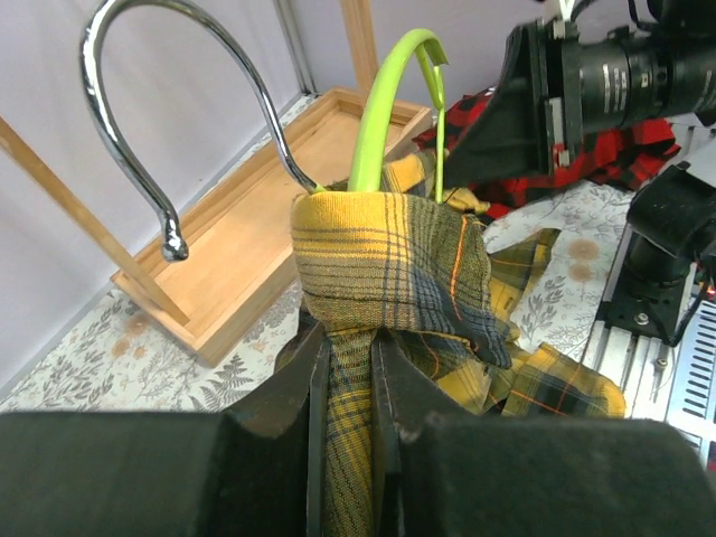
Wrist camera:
What's the range from the camera to pixel (514, 62)? I need it in m. Leave out the unit.
0.287

distance from camera to pixel (581, 238)? I need it in m. Leave out the unit.
0.606

Range to pixel (37, 93)? I need it in m. Leave out the unit.
0.595

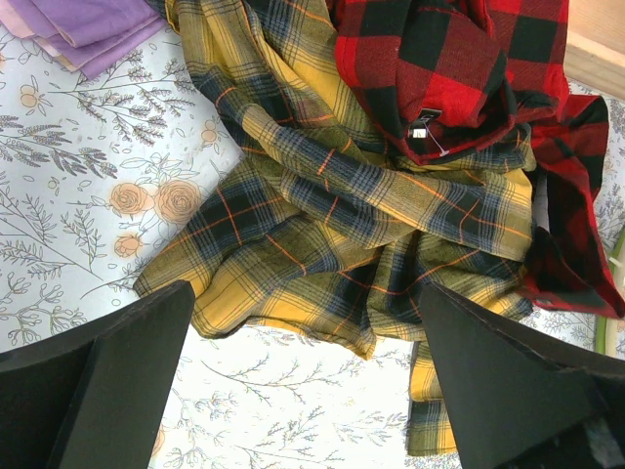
What's the range from the camera to pixel (468, 195)? I need it in m. Leave out the unit.
0.295

distance from camera to pixel (235, 299)? I need it in m. Leave out the unit.
0.298

Range to pixel (549, 430)? I need it in m. Leave out the unit.
0.070

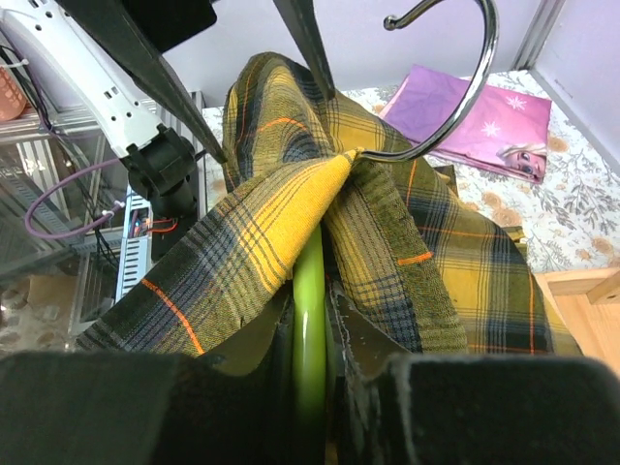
What's the range from the camera to pixel (200, 201)? I need it in m. Leave out the unit.
0.611

distance from camera to pixel (150, 232)? I need it in m. Leave out the unit.
0.583

Range to pixel (163, 34)? I need it in m. Leave out the unit.
0.207

